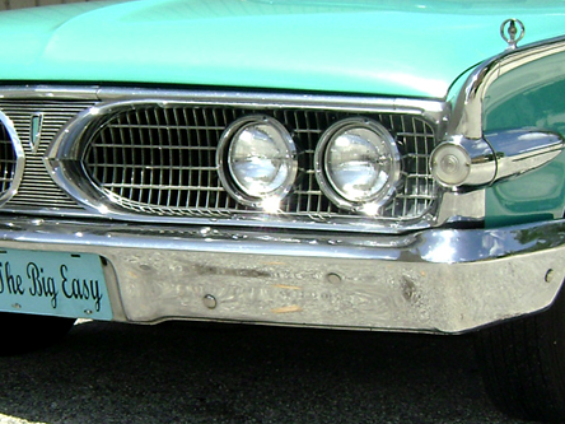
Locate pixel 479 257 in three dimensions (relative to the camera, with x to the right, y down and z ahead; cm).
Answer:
(38, 9, 255)

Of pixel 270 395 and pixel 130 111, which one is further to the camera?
pixel 270 395

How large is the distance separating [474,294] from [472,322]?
62 mm

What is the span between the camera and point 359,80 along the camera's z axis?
2.61 m

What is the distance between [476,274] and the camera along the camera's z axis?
2550 millimetres

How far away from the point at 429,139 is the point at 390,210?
0.17m

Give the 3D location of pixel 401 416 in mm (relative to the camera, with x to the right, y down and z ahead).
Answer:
(293, 504, 3212)

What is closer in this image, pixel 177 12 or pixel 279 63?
pixel 279 63

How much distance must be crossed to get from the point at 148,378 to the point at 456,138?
140 centimetres

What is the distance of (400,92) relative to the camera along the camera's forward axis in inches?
101

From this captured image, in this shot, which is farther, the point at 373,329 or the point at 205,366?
the point at 205,366

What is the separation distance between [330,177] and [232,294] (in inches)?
12.7

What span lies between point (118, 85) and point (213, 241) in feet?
1.33

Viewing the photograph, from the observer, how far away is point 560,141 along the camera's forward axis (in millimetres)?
2778

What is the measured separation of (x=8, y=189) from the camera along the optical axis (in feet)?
9.84

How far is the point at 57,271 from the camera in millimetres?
2923

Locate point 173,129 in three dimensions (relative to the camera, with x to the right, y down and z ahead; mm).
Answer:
(-236, -179, 2858)

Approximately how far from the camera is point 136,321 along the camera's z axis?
2.89 metres

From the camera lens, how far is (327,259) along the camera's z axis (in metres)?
2.62

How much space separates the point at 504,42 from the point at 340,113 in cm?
37

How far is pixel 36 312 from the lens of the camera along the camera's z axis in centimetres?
299
